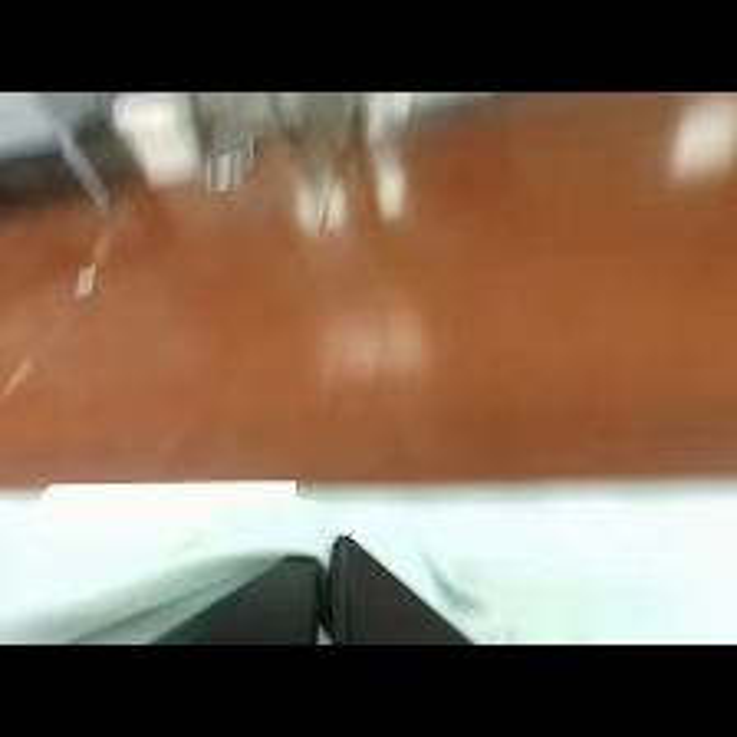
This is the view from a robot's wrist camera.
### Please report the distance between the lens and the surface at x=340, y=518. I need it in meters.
0.584 meters

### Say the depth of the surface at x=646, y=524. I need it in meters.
0.502 meters

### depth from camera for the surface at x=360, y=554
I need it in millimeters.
176 millimeters

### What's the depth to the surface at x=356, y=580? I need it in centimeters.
16.2 centimeters

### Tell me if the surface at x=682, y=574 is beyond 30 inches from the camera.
no

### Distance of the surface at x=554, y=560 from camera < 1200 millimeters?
yes

